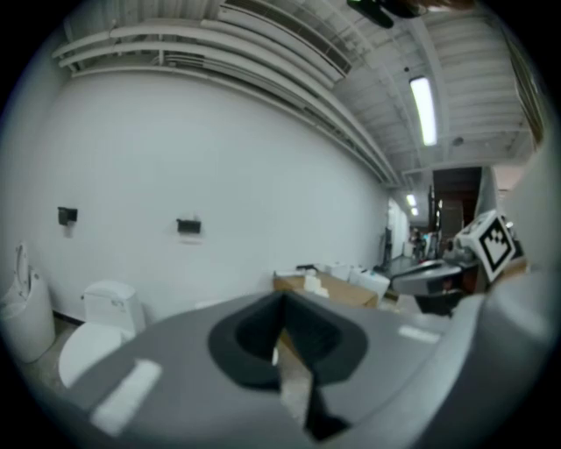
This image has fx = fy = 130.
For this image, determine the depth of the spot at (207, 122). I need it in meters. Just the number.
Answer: 0.89
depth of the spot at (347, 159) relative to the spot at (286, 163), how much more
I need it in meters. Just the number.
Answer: 0.70
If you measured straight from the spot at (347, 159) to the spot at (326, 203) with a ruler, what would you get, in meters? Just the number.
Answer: 1.09
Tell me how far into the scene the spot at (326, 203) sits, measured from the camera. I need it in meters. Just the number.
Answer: 1.72
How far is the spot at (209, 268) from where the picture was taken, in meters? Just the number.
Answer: 0.97
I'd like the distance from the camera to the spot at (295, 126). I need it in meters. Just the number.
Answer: 1.41
